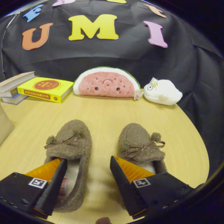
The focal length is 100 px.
Prompt: is the wooden table at <104, 112> more distant from the lens than the surface at <163, 58>
Yes or no?
Response: no

Prompt: Can you see whether the white plush toy at <162, 92> or the yellow cover at <46, 90> is farther from the camera?
Response: the white plush toy

Prompt: The wooden table at <104, 112> and the watermelon-slice plush at <106, 83>: distance (inches)? Don't use digits.
Response: six inches

Prompt: Looking at this photo, what's the depth of the watermelon-slice plush at <106, 83> (inches)? Don't use digits.
Response: sixteen inches

Prompt: Let me know the depth of the surface at <60, 60>. (Unit: inches) Don't use digits.
Response: twenty-three inches

Prompt: The white plush toy at <162, 92> is how far from the yellow cover at <46, 90> (inches)? Don't use digits.
Response: twenty-one inches

